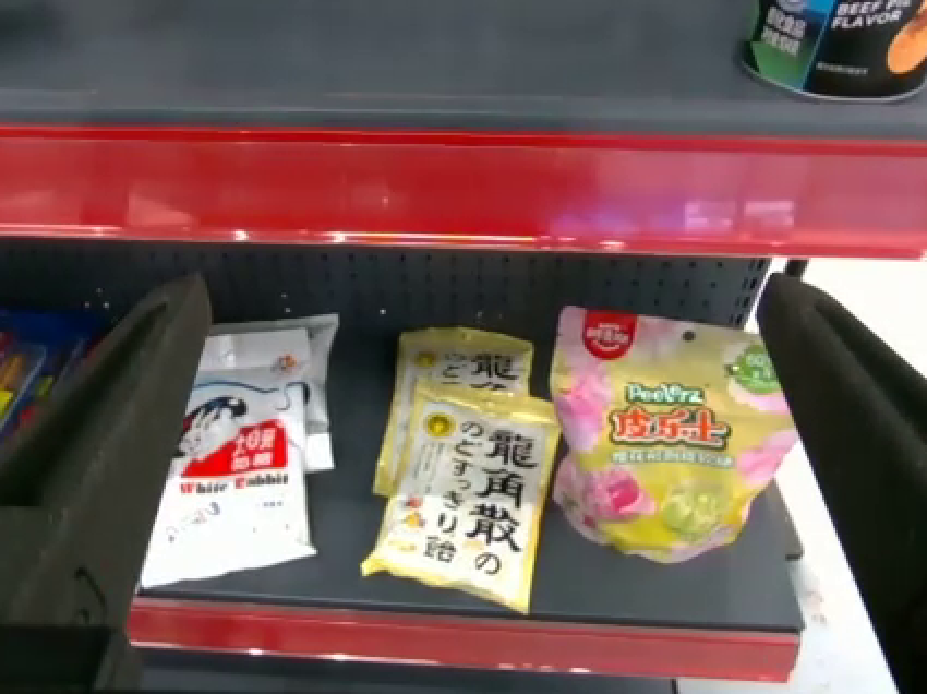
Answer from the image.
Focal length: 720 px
Compared to 8 cm, is the green packet at pixel (670,444) wider? Return a boolean.
=> True
Which of the green packet at pixel (670,444) and the yellow packet at pixel (467,474) is at the greater distance from the camera?
=> yellow packet
